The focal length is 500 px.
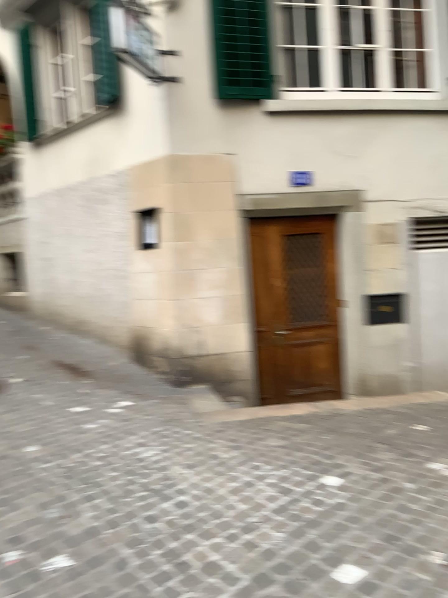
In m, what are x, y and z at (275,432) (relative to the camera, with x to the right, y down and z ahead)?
(0.38, 1.01, 3.63)

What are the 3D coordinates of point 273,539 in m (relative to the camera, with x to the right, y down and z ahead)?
(0.23, 1.12, 2.26)

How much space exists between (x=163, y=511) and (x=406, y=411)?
236cm

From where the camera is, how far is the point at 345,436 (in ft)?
11.5

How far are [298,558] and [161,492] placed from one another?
3.00 ft

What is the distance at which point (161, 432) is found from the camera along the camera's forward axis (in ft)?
12.1

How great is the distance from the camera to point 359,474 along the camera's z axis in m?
2.86

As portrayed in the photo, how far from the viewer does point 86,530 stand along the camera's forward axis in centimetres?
243

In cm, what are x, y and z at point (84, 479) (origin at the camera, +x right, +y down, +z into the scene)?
(-82, 110, 296)

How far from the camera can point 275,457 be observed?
3146 millimetres

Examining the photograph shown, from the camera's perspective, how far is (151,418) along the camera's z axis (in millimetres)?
4027

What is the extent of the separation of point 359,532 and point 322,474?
612 mm

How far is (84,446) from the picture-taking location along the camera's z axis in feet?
11.3

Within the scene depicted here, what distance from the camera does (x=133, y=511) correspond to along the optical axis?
2.57 m

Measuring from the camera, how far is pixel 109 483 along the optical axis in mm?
2887
